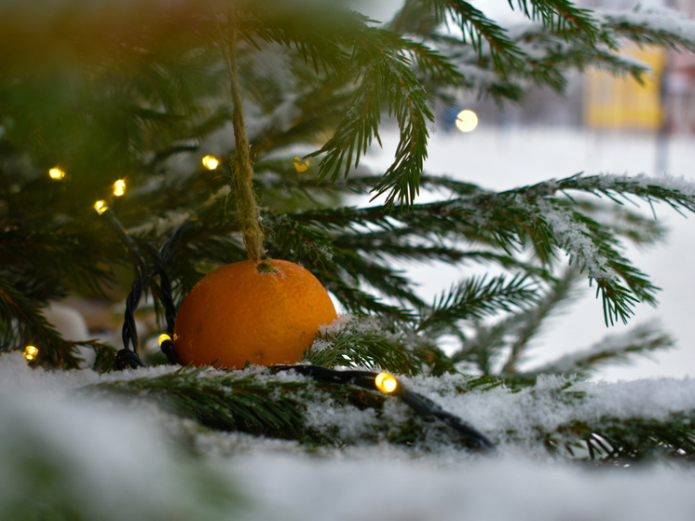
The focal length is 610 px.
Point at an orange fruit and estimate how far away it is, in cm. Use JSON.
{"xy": [252, 315], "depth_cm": 22.0}
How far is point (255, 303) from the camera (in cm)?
22.1
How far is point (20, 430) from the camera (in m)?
0.14
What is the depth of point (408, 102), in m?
0.23
